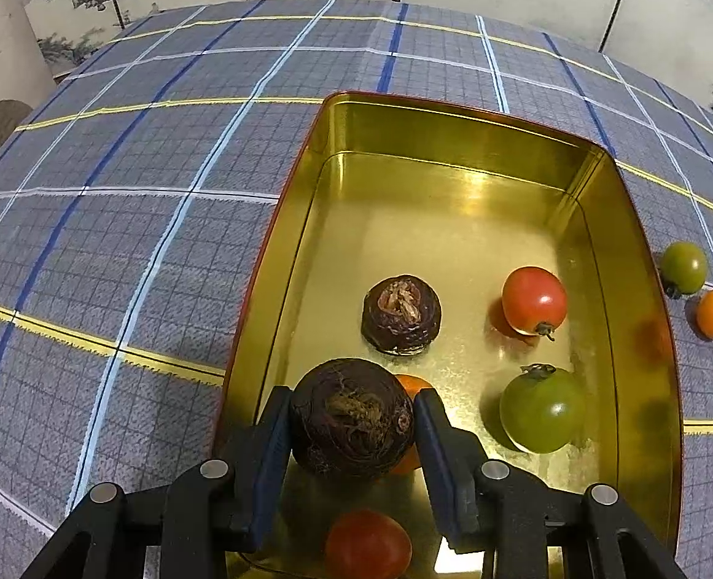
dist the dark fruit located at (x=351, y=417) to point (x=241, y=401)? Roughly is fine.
5 cm

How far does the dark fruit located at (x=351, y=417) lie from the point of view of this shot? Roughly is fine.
10 cm

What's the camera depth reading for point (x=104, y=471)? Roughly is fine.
13 cm

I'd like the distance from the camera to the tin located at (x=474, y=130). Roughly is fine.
20 cm

